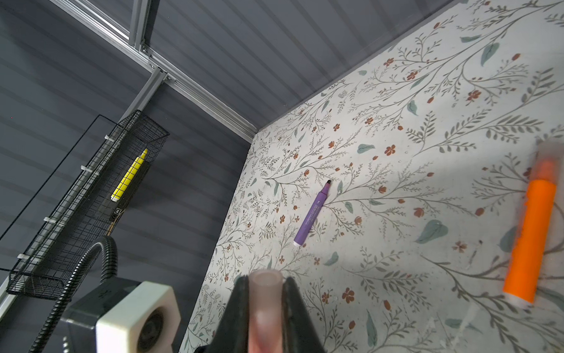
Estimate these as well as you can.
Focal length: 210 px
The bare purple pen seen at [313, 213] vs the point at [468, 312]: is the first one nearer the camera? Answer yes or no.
no
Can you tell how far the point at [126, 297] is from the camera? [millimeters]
about 110 millimeters
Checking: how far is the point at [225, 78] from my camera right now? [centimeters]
about 66.6 centimeters
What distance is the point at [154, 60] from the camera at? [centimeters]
about 63.9 centimeters
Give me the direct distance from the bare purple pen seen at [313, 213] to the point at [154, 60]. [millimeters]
about 670 millimeters
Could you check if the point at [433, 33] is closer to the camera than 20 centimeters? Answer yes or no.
no
